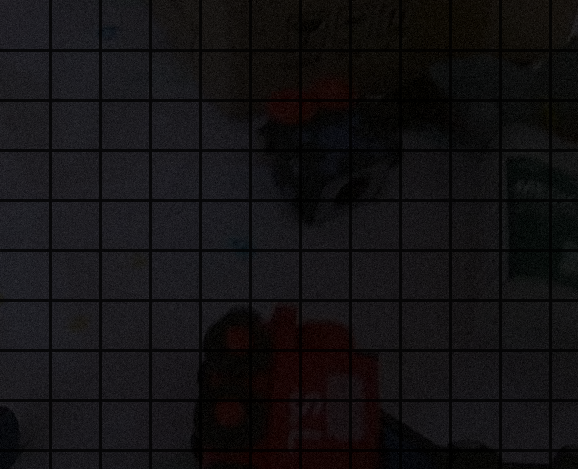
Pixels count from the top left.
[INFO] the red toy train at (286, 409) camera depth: 12.3cm
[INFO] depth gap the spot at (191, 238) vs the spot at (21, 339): 3.6cm
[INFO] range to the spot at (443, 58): 25.6cm
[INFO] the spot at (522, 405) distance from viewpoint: 15.8cm
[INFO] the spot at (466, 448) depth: 9.4cm
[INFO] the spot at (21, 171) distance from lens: 19.5cm
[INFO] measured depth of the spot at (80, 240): 17.7cm
